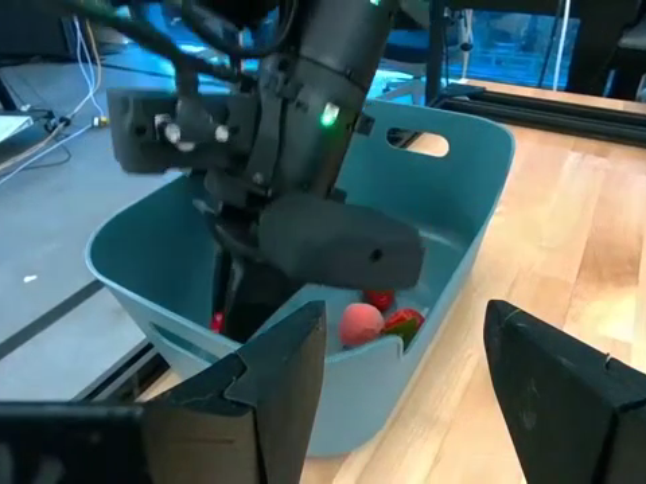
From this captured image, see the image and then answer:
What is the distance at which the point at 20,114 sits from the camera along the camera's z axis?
3248mm

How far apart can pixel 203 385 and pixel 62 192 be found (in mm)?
2888

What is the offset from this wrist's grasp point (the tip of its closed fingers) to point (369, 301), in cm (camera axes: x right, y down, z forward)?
(1.7, 2.8, 24.4)

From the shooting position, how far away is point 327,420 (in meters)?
0.217

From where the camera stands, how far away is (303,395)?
0.278 ft

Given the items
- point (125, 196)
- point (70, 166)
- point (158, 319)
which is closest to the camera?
point (158, 319)

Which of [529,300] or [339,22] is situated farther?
[529,300]

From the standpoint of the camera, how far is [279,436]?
0.072 meters

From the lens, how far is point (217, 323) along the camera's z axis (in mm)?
258

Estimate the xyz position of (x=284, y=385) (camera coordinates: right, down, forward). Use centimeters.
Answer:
(-0.6, 2.4, 7.3)

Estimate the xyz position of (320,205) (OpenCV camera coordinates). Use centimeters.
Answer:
(0.0, -1.5, 17.3)

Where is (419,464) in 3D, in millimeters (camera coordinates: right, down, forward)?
(56, 131, 248)

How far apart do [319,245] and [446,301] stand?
13.4cm

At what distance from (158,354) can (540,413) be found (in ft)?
0.961

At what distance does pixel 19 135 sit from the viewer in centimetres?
310.4

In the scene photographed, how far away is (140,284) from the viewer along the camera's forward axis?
0.276 meters

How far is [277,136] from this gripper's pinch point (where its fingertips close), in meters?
0.131

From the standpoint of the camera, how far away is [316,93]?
208mm

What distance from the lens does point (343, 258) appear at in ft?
0.540

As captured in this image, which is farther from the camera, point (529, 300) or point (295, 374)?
point (529, 300)

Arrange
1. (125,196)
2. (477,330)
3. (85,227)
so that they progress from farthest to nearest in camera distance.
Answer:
1. (125,196)
2. (85,227)
3. (477,330)

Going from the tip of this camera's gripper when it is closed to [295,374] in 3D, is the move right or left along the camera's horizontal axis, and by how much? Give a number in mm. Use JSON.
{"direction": "left", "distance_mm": 26}

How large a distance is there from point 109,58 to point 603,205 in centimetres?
485.4

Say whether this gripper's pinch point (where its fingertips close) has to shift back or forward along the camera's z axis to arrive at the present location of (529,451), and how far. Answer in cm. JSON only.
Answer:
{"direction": "back", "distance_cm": 2.9}

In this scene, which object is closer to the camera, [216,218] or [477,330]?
[216,218]

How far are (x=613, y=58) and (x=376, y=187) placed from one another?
0.652m

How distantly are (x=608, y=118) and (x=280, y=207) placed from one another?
597 millimetres
